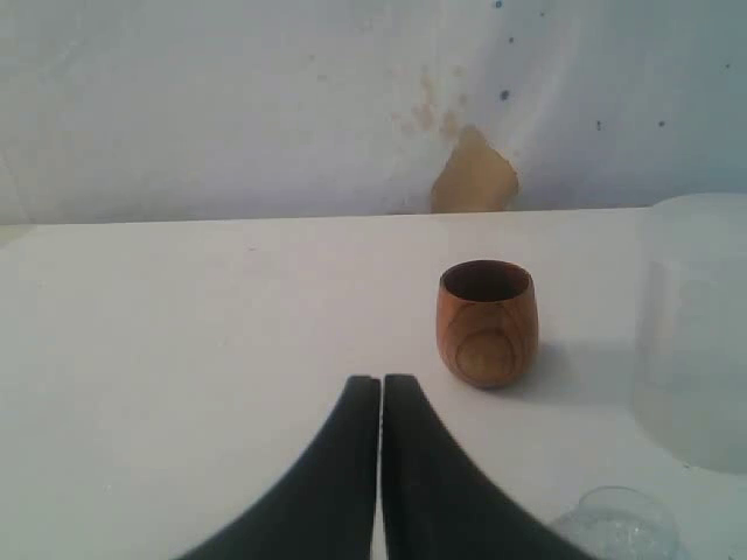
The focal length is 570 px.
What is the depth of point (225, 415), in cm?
42.7
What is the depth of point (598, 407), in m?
0.404
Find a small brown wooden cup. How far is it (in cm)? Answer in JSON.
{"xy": [486, 317], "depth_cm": 39.4}
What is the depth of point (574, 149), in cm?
75.5
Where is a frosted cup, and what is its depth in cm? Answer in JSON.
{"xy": [691, 373], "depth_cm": 41.6}
